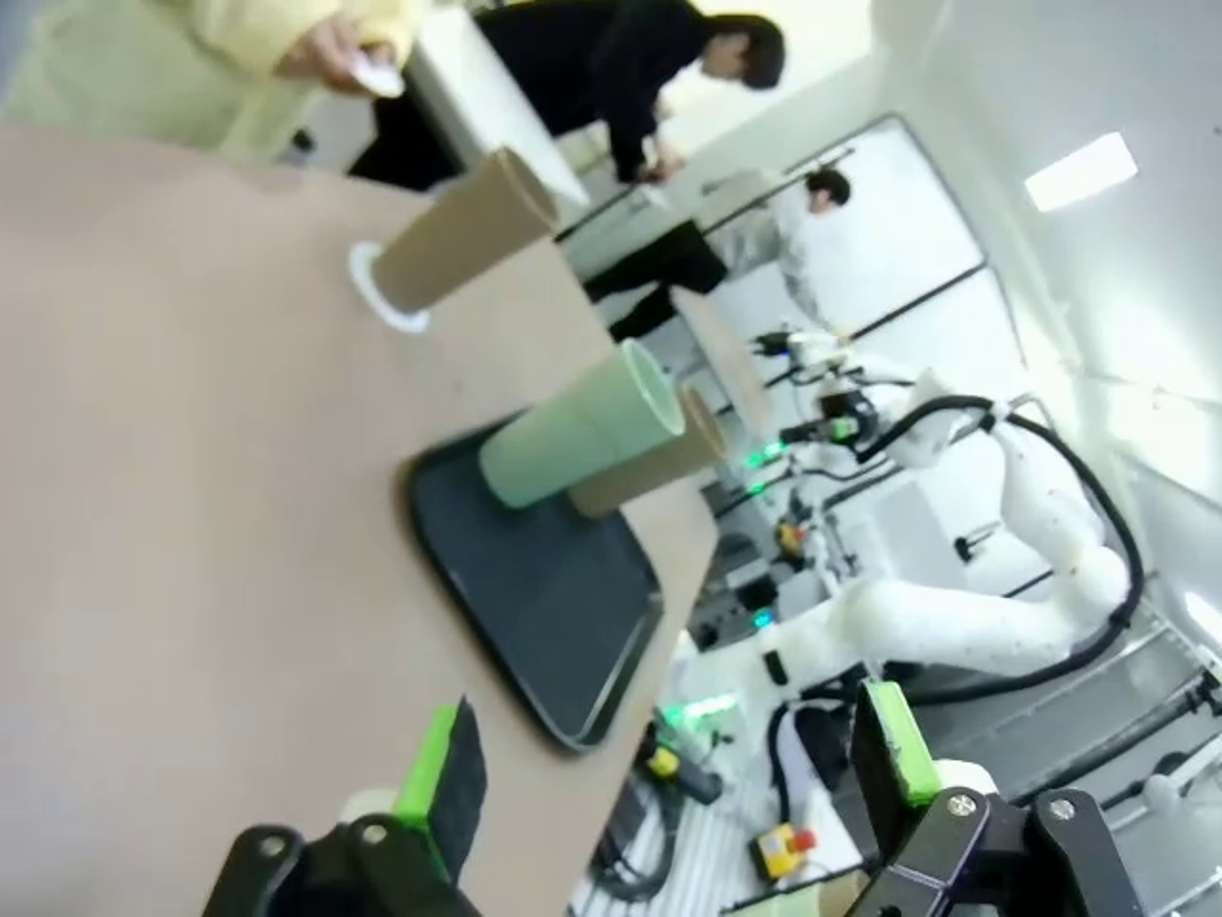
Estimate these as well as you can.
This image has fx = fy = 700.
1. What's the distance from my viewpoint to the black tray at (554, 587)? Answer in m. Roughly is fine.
The depth is 0.60 meters.
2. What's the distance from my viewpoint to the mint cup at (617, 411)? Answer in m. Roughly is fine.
The depth is 0.53 meters.
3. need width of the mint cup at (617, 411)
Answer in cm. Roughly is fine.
Around 7 centimeters across.
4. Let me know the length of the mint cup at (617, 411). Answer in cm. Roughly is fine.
About 17 centimeters, I think.
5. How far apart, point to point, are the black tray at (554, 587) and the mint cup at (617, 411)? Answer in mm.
Estimated: 170 millimeters.
